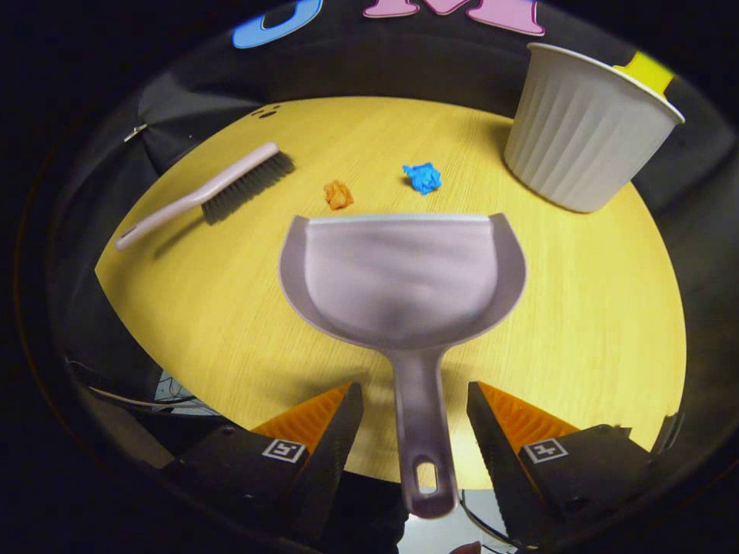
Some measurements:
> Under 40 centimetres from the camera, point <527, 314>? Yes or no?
Yes
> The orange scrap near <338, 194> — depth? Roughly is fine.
27 centimetres
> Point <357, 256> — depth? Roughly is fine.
22 centimetres
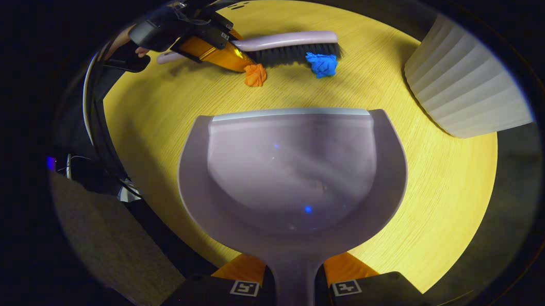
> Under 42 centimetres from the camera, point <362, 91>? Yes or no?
Yes
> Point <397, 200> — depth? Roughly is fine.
9 centimetres
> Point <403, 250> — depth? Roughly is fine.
13 centimetres
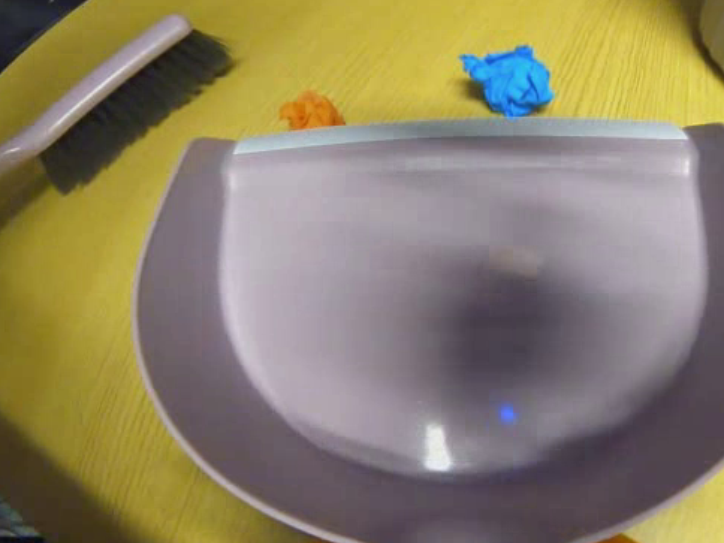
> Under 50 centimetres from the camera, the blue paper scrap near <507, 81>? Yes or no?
Yes
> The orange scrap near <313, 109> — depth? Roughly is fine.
23 centimetres
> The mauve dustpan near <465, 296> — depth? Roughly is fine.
16 centimetres
